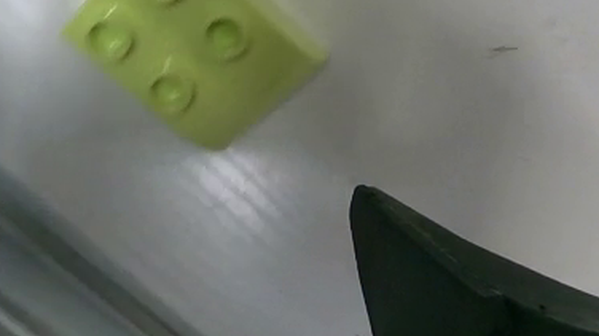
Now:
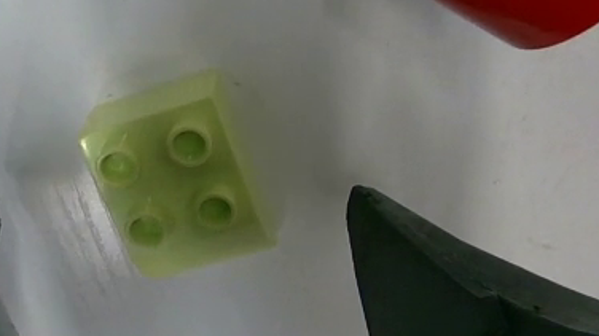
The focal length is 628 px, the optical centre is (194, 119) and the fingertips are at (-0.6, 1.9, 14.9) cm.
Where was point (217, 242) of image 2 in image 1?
[253, 80]
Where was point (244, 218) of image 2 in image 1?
[261, 34]
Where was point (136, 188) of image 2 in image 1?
[138, 53]
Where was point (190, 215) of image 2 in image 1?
[206, 56]
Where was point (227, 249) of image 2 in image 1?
[273, 90]
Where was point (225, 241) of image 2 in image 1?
[261, 77]
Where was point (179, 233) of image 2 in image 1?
[207, 81]
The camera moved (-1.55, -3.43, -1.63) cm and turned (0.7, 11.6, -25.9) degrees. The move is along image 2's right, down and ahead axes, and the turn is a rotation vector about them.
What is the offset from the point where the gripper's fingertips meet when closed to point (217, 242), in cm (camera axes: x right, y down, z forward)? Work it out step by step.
In image 1: (253, 80)
Lens distortion: small
With the camera's turn undone = (253, 80) rotated by (-0.7, -11.6, 25.9) degrees = (139, 89)
Parallax in y = 89 − 242 = -153 px
Pixels from centre = 89 − 119 = -30 px
Depth = (focal length × move down − pixels from centre × move ahead) ÷ parallax = (628 × (-3.43) − (-30) × (-1.63)) ÷ (-153) = (-2154.04 − 48.9) ÷ (-153) = -2202.94 ÷ (-153) = 14.4 cm
Right of the camera = (x − centre x) × depth ÷ focal length = (217 − 194) × 14.4 ÷ 628 = 0.5 cm
Down from the camera = (y − centre y) × depth ÷ focal length = (242 − 119) × 14.4 ÷ 628 = 2.8 cm
From the fingertips = (right, down, depth) − fingertips = (0.5, 2.8, 14.4) − (-0.6, 1.9, 14.9) = (1.1, 0.9, -0.5) cm
Between the fingers? yes
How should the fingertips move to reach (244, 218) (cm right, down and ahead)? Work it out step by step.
In image 1: (261, 34)
Lens distortion: small
With the camera's turn undone = (261, 34) rotated by (-0.7, -11.6, 25.9) degrees = (166, 51)
Parallax in y = 51 − 218 = -167 px
Pixels from centre = 51 − 119 = -68 px
Depth = (focal length × move down − pixels from centre × move ahead) ÷ parallax = (628 × (-3.43) − (-68) × (-1.63)) ÷ (-167) = (-2154.04 − 110.84) ÷ (-167) = -2264.88 ÷ (-167) = 13.6 cm
Right of the camera = (x − centre x) × depth ÷ focal length = (244 − 194) × 13.6 ÷ 628 = 1.1 cm
Down from the camera = (y − centre y) × depth ÷ focal length = (218 − 119) × 13.6 ÷ 628 = 2.1 cm
From the fingertips = (right, down, depth) − fingertips = (1.1, 2.1, 13.6) − (-0.6, 1.9, 14.9) = (1.7, 0.2, -1.3) cm
Between the fingers? yes
